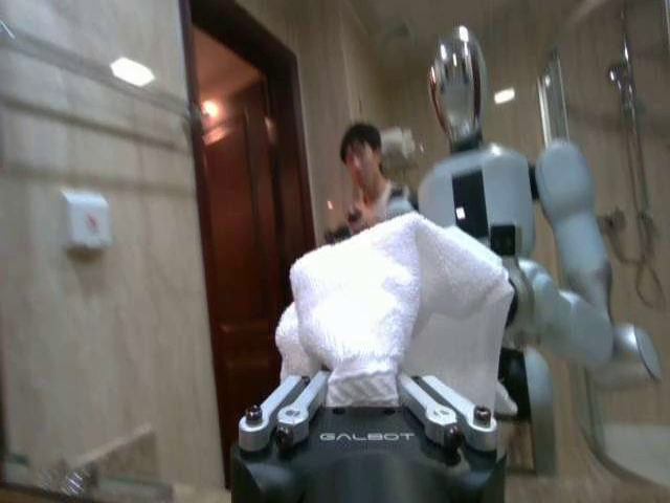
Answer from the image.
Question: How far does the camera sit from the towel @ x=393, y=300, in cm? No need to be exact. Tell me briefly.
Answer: The towel @ x=393, y=300 is at a depth of 17 cm.

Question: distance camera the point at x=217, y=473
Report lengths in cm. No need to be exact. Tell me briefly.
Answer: The distance from the camera to the point at x=217, y=473 is 113 cm.

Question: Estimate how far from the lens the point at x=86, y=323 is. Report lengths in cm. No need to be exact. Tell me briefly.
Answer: Relative to the camera, the point at x=86, y=323 sits at a depth of 82 cm.

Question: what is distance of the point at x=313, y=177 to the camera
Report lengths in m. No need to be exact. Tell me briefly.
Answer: The range from the camera to the point at x=313, y=177 is 1.89 m.

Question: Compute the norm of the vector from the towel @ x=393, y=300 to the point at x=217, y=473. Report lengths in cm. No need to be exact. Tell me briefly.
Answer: The vector from the towel @ x=393, y=300 to the point at x=217, y=473 has a length of 119 cm.

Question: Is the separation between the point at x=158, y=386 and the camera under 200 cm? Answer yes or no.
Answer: Yes

